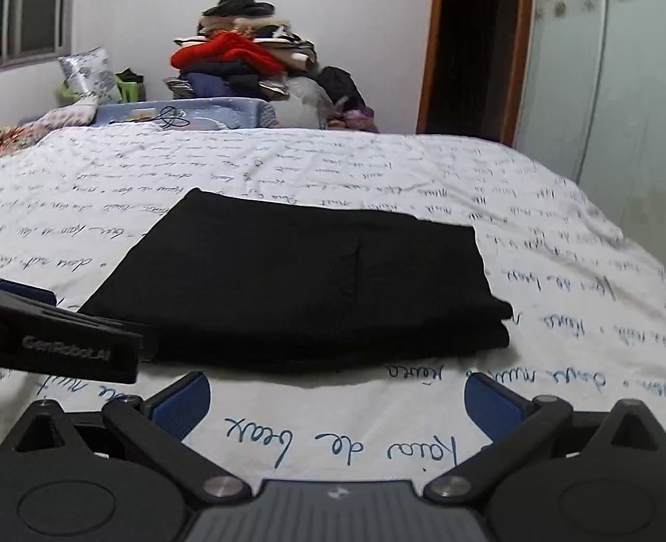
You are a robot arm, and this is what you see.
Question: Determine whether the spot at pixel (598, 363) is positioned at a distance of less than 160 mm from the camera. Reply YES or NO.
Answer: NO

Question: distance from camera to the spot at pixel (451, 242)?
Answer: 32.3 cm

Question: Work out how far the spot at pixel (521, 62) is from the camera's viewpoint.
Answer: 145.2 cm

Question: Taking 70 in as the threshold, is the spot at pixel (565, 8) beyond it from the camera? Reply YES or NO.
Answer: NO

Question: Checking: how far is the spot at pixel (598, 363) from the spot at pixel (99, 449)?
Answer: 28.4 cm

